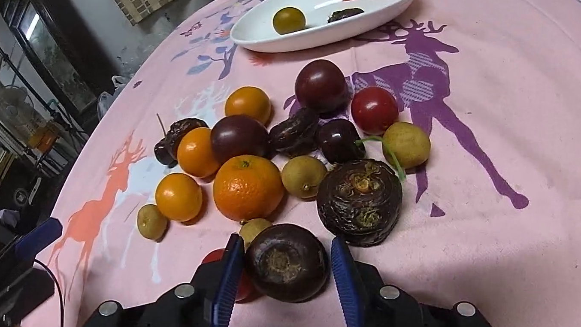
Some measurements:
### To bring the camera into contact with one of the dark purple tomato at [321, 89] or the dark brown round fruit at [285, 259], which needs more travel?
the dark purple tomato

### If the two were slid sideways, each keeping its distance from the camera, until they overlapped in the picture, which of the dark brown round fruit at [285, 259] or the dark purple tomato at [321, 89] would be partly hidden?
the dark purple tomato

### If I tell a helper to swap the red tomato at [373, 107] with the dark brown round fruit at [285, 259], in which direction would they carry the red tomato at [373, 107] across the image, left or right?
left

